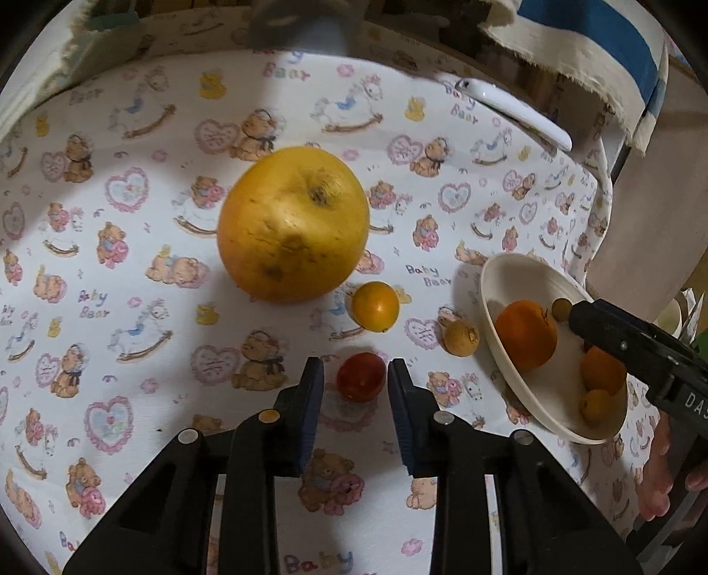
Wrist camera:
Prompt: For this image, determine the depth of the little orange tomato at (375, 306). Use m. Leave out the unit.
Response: 0.155

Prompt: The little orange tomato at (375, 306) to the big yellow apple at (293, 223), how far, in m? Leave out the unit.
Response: 0.068

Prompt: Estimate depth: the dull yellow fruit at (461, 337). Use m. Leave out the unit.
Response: 0.158

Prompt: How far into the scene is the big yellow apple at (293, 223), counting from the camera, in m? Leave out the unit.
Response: 0.115

